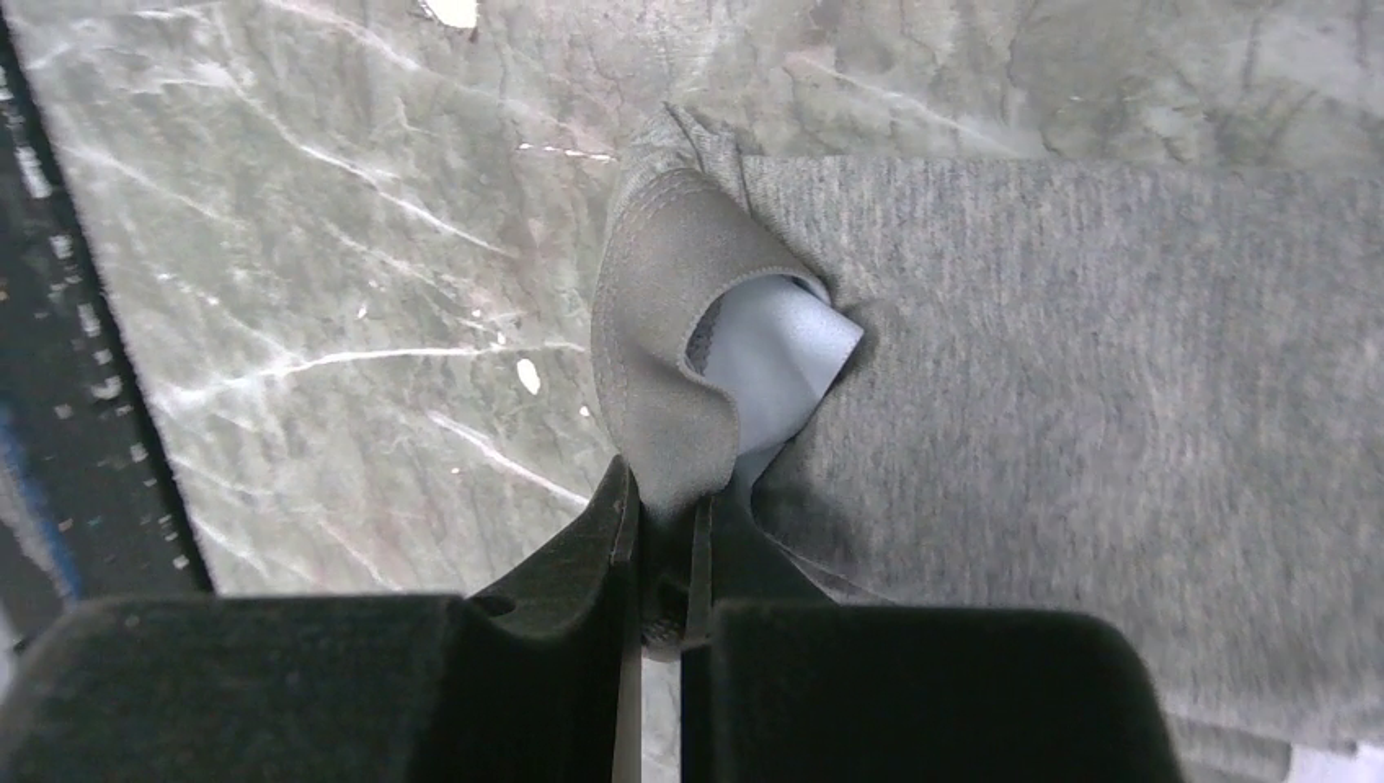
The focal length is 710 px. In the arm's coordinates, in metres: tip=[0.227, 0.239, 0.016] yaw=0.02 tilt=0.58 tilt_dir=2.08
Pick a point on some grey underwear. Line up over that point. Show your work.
Grey underwear: at (1110, 408)
Going straight down, the gripper lands at: (691, 457)
Gap right in the picture ≈ 0.078 m
Gap up in the picture ≈ 0.024 m
Picture right, in the arm's axes = (cos(yaw), sin(yaw)) = (cos(0.02), sin(0.02)) = (1.000, 0.020)
Picture up, in the arm's axes = (-sin(yaw), cos(yaw)) = (-0.020, 1.000)
Move = gap right × picture right + gap up × picture up = 0.078 × (1.000, 0.020) + 0.024 × (-0.020, 1.000) = (0.078, 0.026) m
Goal = tip + move = (0.227, 0.239) + (0.078, 0.026) = (0.305, 0.265) m
Distance to move = √(0.078² + 0.026²) = 0.082 m
Lined up before the move (within 0.02 m)? 0.082 ≥ 0.02, so no
